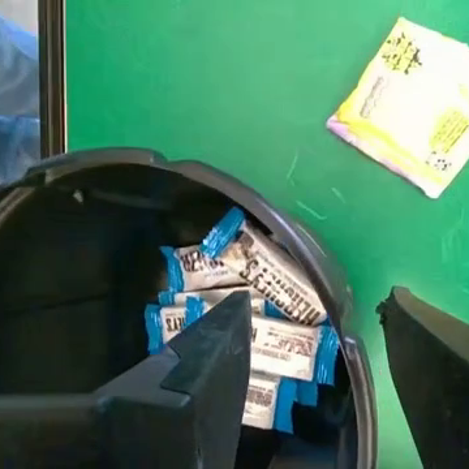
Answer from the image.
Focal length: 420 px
<question>If a printed copy of the photo were rotated by 180 degrees once, where would the yellow candy packet located at (x=424, y=108) be, right or left?</question>
<answer>Left.</answer>
<question>Is a leftward sweep from the image centre the one that risks meeting the black bucket located at (x=50, y=279)?</question>
<answer>Yes.</answer>
